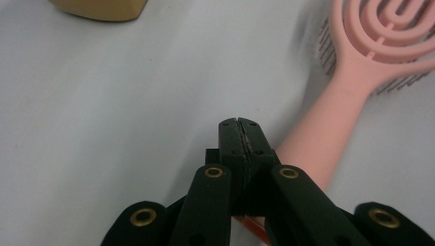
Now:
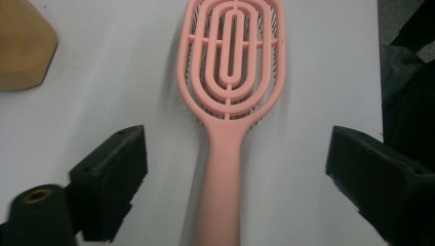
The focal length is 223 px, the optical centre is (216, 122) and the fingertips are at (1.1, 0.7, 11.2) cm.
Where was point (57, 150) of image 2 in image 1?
[149, 84]
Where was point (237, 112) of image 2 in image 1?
[386, 55]
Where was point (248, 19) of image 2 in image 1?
out of view
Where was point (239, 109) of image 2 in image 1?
[390, 52]
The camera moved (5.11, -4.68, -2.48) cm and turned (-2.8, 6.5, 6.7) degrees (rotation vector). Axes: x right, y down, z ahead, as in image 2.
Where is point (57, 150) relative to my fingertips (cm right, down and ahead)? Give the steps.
Same point in image 1: (149, 84)
Lens distortion: small
Without the rotation = (149, 84) rotated by (2.8, -6.5, -6.7) degrees = (115, 81)
Shift in y = 81 - 150 = -69 px
Pixels from centre = 81 - 122 = -41 px
Depth = (focal length * move down - pixels from centre * move ahead) / shift = (223 * (-4.68) - (-41) * (-2.48)) / (-69) = (-1043.64 - 101.68) / (-69) = -1145.32 / (-69) = 16.6 cm
Right of the camera = (x - centre x) * depth / focal length = (57 - 216) * 16.6 / 223 = -11.8 cm
Down from the camera = (y - centre y) * depth / focal length = (150 - 122) * 16.6 / 223 = 2.1 cm
Offset = (right, down, depth) - fingertips = (-11.8, 2.1, 16.6) - (1.1, 0.7, 11.2) = (-12.9, 1.4, 5.4) cm
Would closing now pinch that exact spot? no
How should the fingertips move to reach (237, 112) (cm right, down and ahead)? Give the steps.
Same point in image 1: (386, 55)
Lens distortion: small
Without the rotation = (386, 55) rotated by (2.8, -6.5, -6.7) degrees = (343, 31)
Shift in x = 343 - 237 = 106 px
Pixels from centre = 343 - 216 = 127 px
Depth = (focal length * move right - pixels from centre * move ahead) / shift = (223 * 5.11 - 127 * (-2.48)) / 106 = (1139.53 - (-314.96)) / 106 = 1454.49 / 106 = 13.7 cm
Right of the camera = (x - centre x) * depth / focal length = (237 - 216) * 13.7 / 223 = 1.3 cm
Down from the camera = (y - centre y) * depth / focal length = (112 - 122) * 13.7 / 223 = -0.6 cm
Offset = (right, down, depth) - fingertips = (1.3, -0.6, 13.7) - (1.1, 0.7, 11.2) = (0.2, -1.3, 2.5) cm
Would closing now pinch that exact spot? no
